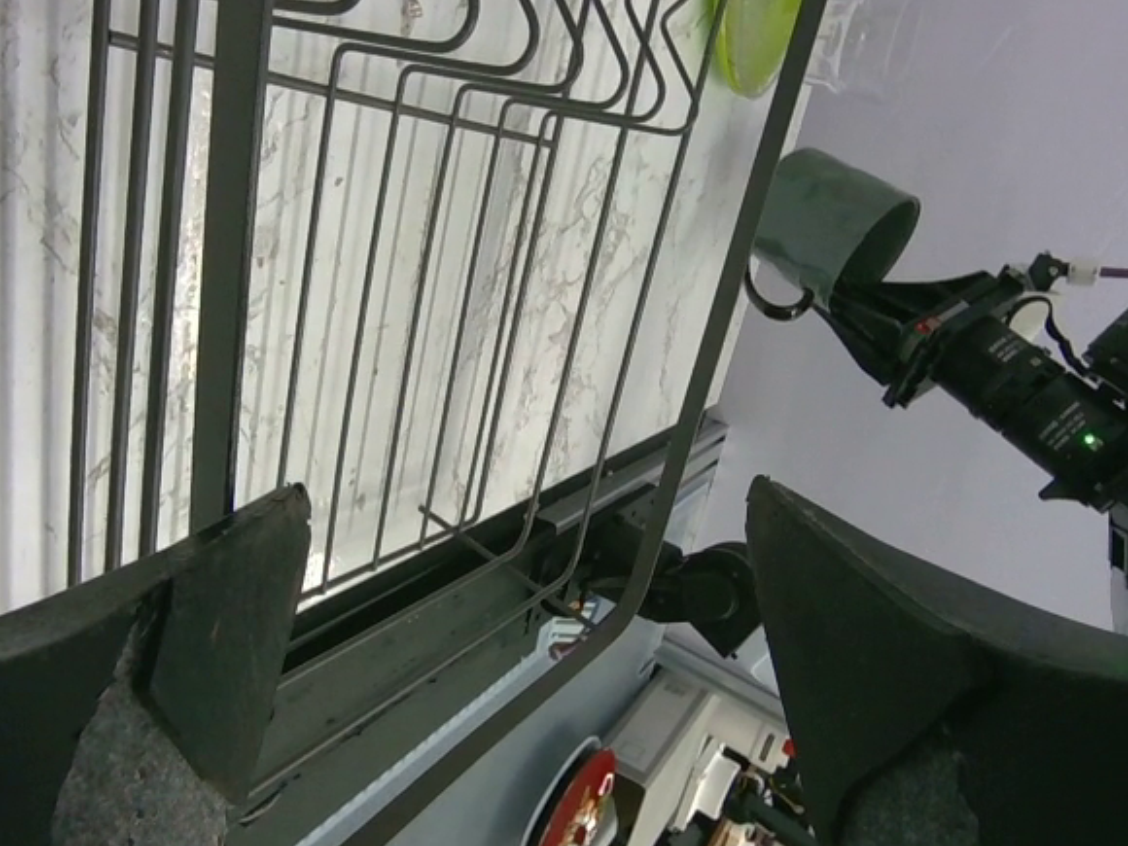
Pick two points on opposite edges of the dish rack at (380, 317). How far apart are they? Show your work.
True size ≈ 24.4 cm
Opposite edges: (75, 361), (708, 393)
Apparent size = √((708 - 75)² + (393 - 361)²) = 634 px
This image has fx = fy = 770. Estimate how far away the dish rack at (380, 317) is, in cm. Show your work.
Depth = focal length · true size / apparent size = 770 · 24.4 / 634 = 29.6 cm
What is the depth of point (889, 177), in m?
0.733
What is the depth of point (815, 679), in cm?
11.0
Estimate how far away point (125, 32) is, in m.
0.199
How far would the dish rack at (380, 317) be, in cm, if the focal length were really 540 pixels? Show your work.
Depth = focal length · true size / apparent size = 540 · 24.4 / 634 = 20.8 cm
